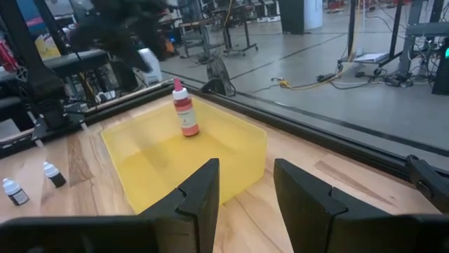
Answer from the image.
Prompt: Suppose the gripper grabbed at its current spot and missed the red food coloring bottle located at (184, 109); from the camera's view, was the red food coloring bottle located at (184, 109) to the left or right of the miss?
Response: left

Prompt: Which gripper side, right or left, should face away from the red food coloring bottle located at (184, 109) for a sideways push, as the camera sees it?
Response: right

